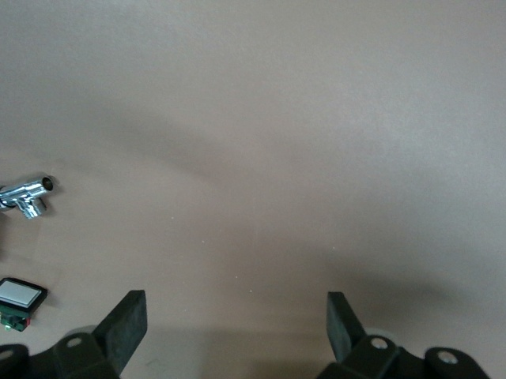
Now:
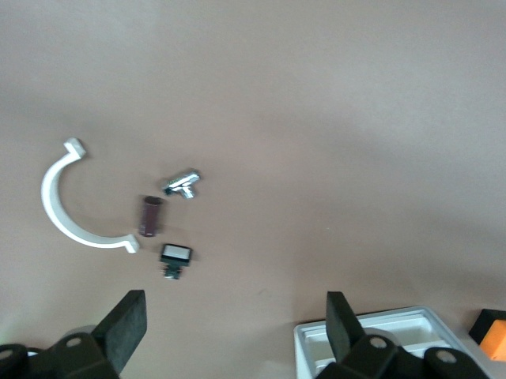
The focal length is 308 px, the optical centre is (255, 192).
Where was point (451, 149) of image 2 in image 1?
[449, 201]
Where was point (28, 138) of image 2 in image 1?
out of view
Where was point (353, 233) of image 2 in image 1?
[290, 301]
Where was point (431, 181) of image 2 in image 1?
[413, 243]
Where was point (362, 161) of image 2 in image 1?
[309, 200]
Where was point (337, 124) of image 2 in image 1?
[272, 137]
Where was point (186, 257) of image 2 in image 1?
[29, 304]
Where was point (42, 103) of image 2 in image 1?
out of view
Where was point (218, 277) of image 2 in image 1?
hidden
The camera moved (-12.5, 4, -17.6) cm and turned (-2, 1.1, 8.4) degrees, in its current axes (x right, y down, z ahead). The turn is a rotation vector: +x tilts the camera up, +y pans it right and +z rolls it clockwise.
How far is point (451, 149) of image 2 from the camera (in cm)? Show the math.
In image 1: (449, 201)
Lens distortion: small
Corrected for the turn = (449, 201) rotated by (2, -1.1, -8.4) degrees = (440, 163)
Disparity in y = 163 - 149 = 14 px
Pixels from centre = 163 - 192 = -29 px
Depth = (focal length * move down - pixels from centre * move ahead) / disparity = (308 * 4 - (-29) * (-17.6)) / 14 = (1232 - 510.4) / 14 = 721.6 / 14 = 51.5 cm
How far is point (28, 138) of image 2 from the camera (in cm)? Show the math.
In image 1: out of view, so can't triangulate
Depth by eye ~ 44.6 cm
